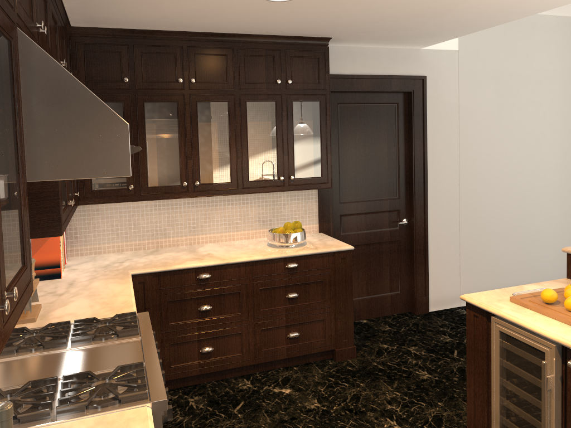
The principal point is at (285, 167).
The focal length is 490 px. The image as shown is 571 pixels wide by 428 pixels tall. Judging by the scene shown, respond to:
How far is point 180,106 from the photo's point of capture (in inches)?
146

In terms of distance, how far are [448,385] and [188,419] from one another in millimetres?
1797

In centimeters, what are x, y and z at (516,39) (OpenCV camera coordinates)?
(239, -132, 510)

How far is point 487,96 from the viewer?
197 inches

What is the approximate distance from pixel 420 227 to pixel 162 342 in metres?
2.66

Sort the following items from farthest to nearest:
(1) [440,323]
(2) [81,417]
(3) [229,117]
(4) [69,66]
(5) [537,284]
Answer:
(1) [440,323]
(3) [229,117]
(4) [69,66]
(5) [537,284]
(2) [81,417]

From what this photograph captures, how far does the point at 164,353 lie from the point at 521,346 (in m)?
2.31

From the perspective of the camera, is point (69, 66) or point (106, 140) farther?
point (69, 66)

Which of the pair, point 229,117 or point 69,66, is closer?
point 69,66

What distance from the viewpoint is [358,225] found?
4697 mm

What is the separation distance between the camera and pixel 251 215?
4.24 metres

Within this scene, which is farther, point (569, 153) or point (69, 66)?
point (569, 153)

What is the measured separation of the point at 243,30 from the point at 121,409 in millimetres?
2796

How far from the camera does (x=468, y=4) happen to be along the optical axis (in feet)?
10.2

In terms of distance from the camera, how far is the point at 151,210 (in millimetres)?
3958

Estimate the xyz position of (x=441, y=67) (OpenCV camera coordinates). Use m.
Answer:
(1.52, -0.98, 4.82)

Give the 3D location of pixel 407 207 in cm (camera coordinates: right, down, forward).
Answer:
(121, 39, 486)

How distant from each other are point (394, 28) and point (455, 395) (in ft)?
8.78

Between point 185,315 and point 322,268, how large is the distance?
1080 mm

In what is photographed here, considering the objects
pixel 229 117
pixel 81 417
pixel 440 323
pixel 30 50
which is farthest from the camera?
pixel 440 323

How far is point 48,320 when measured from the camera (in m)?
2.44

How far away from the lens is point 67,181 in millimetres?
2773

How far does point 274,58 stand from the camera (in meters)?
3.93
